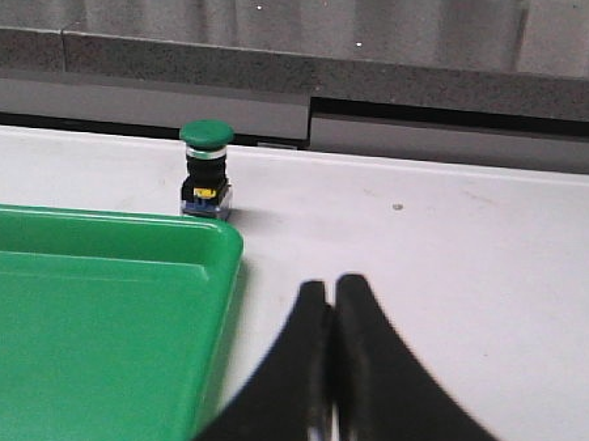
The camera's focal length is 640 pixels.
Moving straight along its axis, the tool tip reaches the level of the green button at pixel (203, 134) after 34 centimeters.
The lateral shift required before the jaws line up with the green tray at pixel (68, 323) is 16 centimeters to the left.
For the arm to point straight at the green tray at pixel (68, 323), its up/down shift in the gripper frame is 16 centimeters down.
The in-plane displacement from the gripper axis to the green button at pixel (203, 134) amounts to 9 centimeters to the left and 8 centimeters down.
